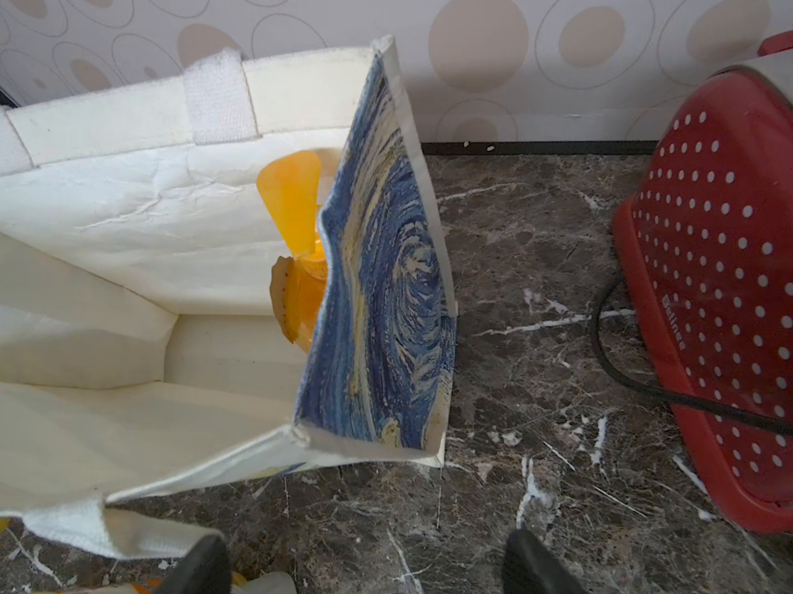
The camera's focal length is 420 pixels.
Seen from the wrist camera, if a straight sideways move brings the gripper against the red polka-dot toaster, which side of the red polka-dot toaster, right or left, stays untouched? right
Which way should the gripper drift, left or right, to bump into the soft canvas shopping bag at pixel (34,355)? left
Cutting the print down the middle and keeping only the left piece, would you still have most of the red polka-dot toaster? no
